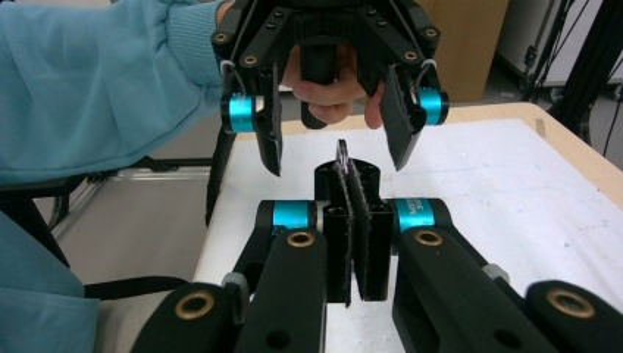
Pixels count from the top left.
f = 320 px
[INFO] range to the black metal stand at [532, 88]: 121.7 cm
